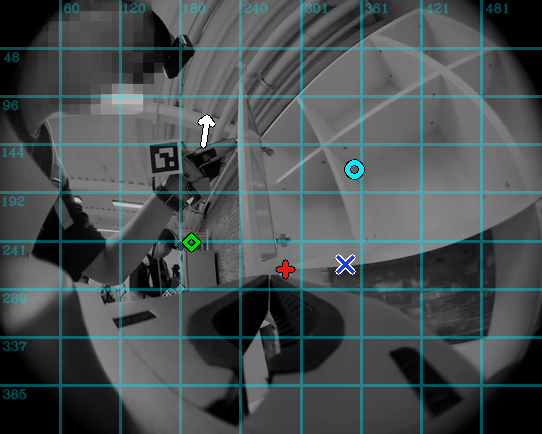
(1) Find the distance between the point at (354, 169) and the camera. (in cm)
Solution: 44.2 centimeters.
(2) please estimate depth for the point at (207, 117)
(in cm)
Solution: 121.5 centimeters.
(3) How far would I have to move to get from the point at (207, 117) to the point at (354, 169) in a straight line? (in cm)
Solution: 164.5 centimeters.
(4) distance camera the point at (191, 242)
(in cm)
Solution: 293.9 centimeters.
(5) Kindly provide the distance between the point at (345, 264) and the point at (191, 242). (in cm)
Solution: 352.9 centimeters.
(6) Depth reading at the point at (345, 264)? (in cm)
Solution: 26.0 centimeters.
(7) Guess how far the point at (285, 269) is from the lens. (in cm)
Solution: 44.8 centimeters.
